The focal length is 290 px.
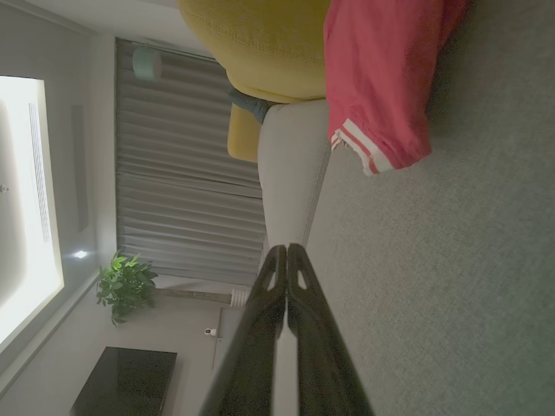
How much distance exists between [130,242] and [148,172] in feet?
3.578

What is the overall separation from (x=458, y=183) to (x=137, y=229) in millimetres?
4499

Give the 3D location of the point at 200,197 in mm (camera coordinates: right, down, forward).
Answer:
(-1079, -146, 4075)

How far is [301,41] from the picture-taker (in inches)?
19.71

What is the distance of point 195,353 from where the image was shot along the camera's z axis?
3.019 metres

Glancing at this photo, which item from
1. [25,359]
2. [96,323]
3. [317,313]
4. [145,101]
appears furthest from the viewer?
[145,101]

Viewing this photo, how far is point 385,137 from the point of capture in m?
0.178

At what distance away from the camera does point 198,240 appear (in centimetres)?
425.3

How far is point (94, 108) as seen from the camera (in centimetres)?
356.0

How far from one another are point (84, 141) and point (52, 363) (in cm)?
253.6

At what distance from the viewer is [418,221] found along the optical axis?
0.605ft

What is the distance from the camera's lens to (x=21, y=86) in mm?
2555

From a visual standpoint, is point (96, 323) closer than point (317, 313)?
No

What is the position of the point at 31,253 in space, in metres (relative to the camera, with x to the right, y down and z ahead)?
(-2.612, 0.486, 2.984)

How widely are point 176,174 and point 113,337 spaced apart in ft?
7.016

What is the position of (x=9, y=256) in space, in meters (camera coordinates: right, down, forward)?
(-2.570, 0.460, 2.677)

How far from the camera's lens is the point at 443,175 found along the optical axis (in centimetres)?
17.1

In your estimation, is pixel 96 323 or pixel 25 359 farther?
pixel 96 323

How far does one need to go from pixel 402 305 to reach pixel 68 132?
4.008 meters

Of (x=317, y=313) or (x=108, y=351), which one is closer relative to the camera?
(x=317, y=313)

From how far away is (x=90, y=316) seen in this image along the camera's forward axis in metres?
3.301

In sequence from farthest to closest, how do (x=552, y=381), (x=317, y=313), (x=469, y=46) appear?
(x=469, y=46) > (x=552, y=381) > (x=317, y=313)

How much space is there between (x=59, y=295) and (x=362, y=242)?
14.231 ft
